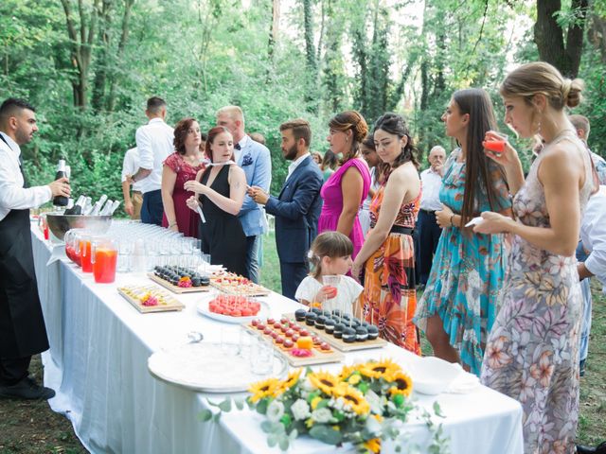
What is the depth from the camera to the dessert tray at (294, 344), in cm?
179.7
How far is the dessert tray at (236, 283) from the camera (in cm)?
273.2
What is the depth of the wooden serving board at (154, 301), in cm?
233.6
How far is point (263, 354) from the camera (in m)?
1.60
